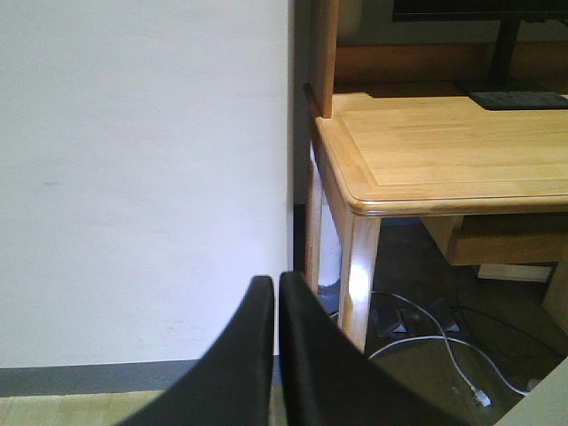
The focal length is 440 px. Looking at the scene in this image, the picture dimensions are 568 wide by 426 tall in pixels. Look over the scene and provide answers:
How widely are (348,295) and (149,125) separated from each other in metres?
0.448

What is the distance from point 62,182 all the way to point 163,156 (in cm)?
19.8

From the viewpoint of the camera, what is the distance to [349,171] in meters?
0.619

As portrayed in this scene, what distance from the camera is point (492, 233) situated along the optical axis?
1.934 ft

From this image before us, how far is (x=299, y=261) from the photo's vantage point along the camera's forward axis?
3.863ft

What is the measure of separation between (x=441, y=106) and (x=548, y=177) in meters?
0.291

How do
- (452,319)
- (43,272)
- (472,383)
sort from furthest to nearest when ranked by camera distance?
(452,319) > (472,383) > (43,272)

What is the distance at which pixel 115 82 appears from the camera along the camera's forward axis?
2.433 feet

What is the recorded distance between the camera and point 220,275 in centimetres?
96.2

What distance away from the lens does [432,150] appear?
0.673m

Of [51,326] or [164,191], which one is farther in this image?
[51,326]

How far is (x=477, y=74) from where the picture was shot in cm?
98.4

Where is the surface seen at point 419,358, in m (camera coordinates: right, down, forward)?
(0.398, 0.451, 1.229)

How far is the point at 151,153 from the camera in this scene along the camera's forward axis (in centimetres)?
81.1

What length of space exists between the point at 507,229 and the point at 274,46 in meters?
0.444

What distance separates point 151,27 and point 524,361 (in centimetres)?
124.5

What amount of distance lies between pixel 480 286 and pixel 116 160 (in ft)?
3.977

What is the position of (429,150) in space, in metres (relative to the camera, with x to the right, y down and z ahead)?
(0.236, -0.068, 0.673)

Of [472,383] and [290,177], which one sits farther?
[472,383]

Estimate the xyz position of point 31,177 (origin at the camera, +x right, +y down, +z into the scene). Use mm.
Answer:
(-451, -32, 823)

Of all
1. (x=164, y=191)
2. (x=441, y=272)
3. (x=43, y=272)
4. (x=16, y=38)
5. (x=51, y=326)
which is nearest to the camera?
(x=16, y=38)

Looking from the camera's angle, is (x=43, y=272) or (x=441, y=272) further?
(x=441, y=272)

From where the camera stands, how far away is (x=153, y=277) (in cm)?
95.5
